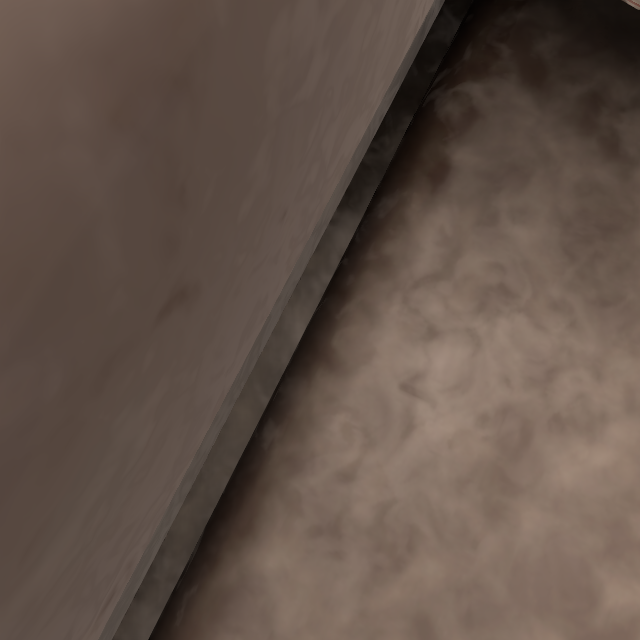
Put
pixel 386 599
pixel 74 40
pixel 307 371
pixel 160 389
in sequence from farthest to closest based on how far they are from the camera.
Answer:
pixel 307 371 → pixel 386 599 → pixel 160 389 → pixel 74 40

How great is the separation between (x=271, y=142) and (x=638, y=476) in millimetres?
386

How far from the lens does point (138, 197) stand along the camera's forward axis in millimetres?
116

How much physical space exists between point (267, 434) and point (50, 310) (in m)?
0.359

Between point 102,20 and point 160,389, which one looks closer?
point 102,20

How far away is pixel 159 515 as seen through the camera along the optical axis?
25.1cm

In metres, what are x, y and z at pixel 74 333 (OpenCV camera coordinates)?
(-0.051, 0.003, 0.116)

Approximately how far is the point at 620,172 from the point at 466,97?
5.78 inches

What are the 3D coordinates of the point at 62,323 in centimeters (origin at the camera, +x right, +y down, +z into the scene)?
(-5.1, 0.1, 11.0)

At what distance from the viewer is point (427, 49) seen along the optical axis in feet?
1.891

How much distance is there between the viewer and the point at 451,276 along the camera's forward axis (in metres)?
0.453

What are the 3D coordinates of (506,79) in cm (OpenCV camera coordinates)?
(16.6, -21.4, 49.7)

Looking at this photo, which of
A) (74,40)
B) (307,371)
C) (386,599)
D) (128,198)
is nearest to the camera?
(74,40)

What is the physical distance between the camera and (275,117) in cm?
16.9

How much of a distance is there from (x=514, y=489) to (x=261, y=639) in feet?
0.692

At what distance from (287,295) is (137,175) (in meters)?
0.317

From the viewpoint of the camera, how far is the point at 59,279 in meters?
0.103

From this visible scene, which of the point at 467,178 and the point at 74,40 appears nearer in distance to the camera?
the point at 74,40

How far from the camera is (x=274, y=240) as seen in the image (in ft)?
0.749

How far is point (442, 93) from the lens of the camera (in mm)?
519

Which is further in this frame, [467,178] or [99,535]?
[467,178]

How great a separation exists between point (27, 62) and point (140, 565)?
35.6 centimetres

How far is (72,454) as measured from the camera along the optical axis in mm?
140
